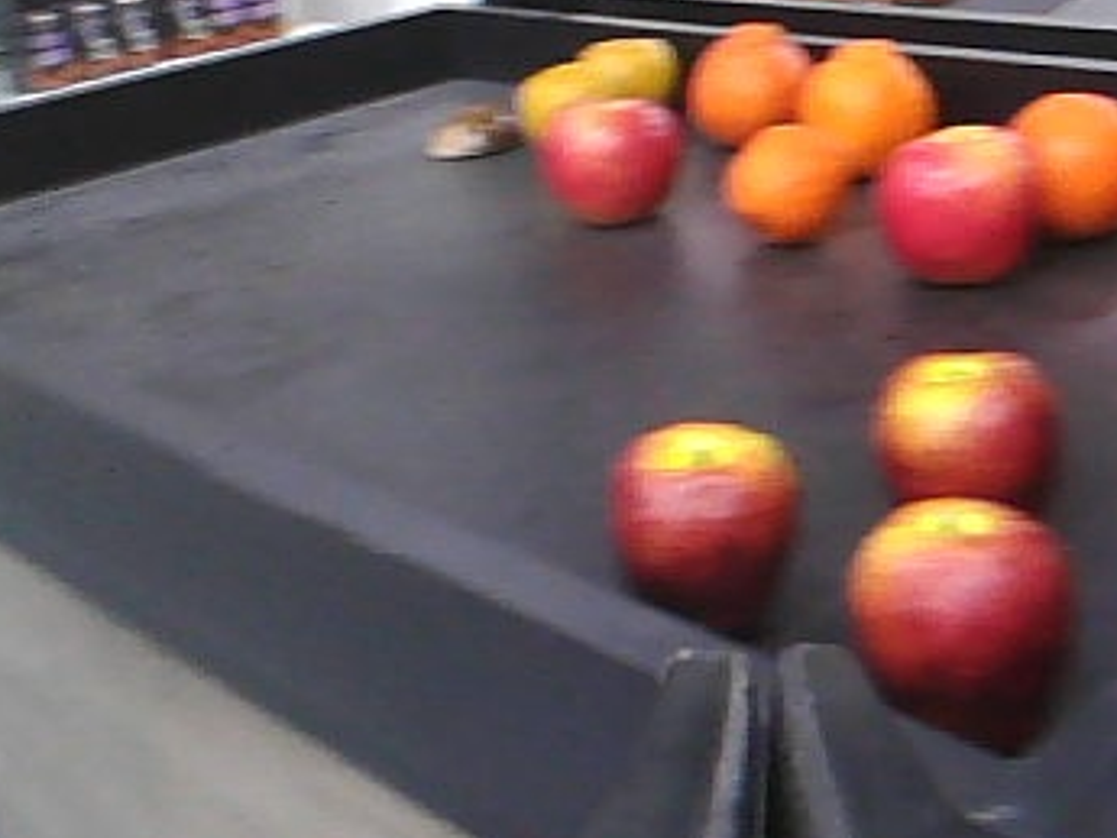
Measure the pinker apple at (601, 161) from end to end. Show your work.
Physical size ≈ 9.5 cm
Edges: (539, 161), (678, 161)
Apparent size = 678 - 539 = 139 px
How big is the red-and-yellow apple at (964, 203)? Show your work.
Physical size ≈ 9.2 cm
Edges: (875, 203), (1037, 203)
Apparent size = 1037 - 875 = 162 px
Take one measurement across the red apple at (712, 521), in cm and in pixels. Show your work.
Physical size ≈ 7.0 cm
Edges: (610, 485), (787, 548)
Apparent size = sqrt((787 - 610)^2 + (548 - 485)^2) = 188 px
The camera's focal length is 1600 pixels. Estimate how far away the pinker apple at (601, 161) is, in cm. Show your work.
Depth = focal length * physical size / apparent size = 1600 * 9.5 / 139 = 109.4 cm
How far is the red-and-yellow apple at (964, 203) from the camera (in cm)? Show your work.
Depth = focal length * physical size / apparent size = 1600 * 9.2 / 162 = 90.9 cm
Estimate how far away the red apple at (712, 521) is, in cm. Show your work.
Depth = focal length * physical size / apparent size = 1600 * 7.0 / 188 = 59.6 cm
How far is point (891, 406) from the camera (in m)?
0.64
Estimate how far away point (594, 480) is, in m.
0.75
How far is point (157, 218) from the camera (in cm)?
121.4
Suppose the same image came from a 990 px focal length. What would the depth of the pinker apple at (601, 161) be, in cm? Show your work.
Depth = focal length * physical size / apparent size = 990 * 9.5 / 139 = 67.7 cm
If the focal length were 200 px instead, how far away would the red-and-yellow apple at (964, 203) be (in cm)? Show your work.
Depth = focal length * physical size / apparent size = 200 * 9.2 / 162 = 11.4 cm
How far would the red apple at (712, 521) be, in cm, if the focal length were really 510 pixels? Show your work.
Depth = focal length * physical size / apparent size = 510 * 7.0 / 188 = 19.0 cm
